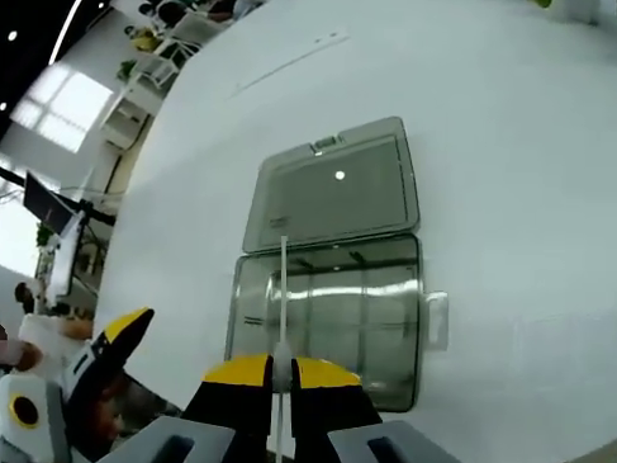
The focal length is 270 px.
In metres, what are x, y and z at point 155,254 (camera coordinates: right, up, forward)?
(-0.281, -0.041, 0.435)

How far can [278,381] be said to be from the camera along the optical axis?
0.104m

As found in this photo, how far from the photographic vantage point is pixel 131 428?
75.3cm

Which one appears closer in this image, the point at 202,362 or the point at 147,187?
the point at 202,362

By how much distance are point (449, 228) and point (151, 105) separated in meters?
4.084

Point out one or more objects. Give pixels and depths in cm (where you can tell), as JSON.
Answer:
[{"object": "clear divider", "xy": [275, 294]}, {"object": "plastic box", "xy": [237, 308], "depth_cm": 22.9}]

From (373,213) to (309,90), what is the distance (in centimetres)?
24.9

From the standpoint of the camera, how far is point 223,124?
461 millimetres

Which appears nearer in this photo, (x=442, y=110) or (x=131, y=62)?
(x=442, y=110)

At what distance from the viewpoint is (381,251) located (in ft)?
0.669

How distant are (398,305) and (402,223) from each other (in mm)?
64

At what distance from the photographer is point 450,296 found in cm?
18.1

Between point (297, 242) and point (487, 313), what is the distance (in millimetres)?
167

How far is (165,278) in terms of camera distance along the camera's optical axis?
15.30 inches

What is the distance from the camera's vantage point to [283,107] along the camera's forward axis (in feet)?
1.237

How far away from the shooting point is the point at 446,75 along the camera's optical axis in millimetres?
243

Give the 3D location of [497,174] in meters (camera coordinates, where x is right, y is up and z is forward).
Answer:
(0.165, 0.049, 0.187)

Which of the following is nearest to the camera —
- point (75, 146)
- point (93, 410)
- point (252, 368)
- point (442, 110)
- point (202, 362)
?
point (252, 368)
